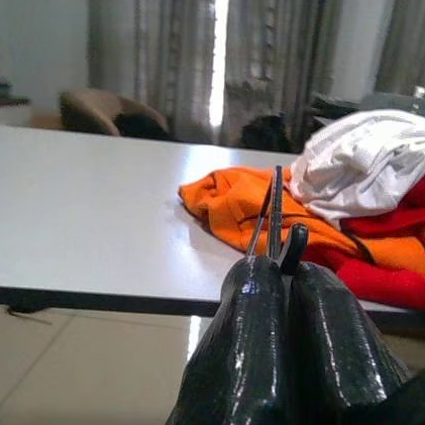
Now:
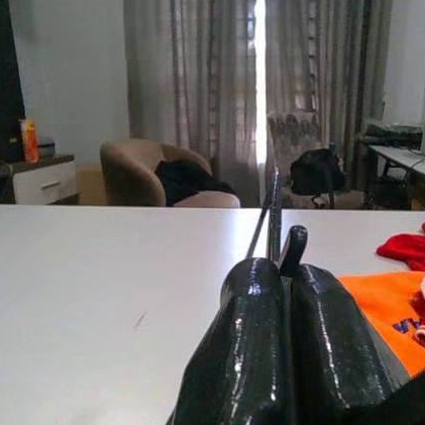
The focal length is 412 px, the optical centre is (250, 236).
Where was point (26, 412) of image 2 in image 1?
[61, 207]
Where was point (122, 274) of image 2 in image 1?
[104, 165]
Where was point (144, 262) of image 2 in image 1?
[119, 162]
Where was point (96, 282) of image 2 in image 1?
[86, 167]
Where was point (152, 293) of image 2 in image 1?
[127, 175]
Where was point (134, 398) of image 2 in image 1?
[122, 208]
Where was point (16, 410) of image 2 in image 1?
[55, 207]
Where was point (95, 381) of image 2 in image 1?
[97, 202]
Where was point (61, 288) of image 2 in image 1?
[61, 167]
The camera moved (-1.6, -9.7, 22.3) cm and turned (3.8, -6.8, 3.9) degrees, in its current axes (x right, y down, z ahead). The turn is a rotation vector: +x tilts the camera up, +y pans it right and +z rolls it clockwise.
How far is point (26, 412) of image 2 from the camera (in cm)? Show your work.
Same point in image 1: (61, 207)
Lens distortion: small
Corrected for the turn = (61, 207) rotated by (-3.8, 6.8, -3.9) degrees = (117, 246)
Parallax in y = 246 - 412 = -166 px
Pixels from centre = 246 - 236 = 10 px
Depth = (focal length × move down - pixels from centre × move ahead) / parallax = (412 × (-9.7) - 10 × 22.3) / (-166) = (-3996.4 - 223) / (-166) = -4219.4 / (-166) = 25.4 cm
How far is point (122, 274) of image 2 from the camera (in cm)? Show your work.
Same point in image 1: (104, 165)
Lens distortion: small
Corrected for the turn = (104, 165) rotated by (-3.8, 6.8, -3.9) degrees = (155, 203)
Parallax in y = 203 - 274 = -71 px
Pixels from centre = 203 - 236 = -33 px
Depth = (focal length × move down - pixels from centre × move ahead) / parallax = (412 × (-9.7) - (-33) × 22.3) / (-71) = (-3996.4 - (-735.9)) / (-71) = -3260.5 / (-71) = 45.9 cm
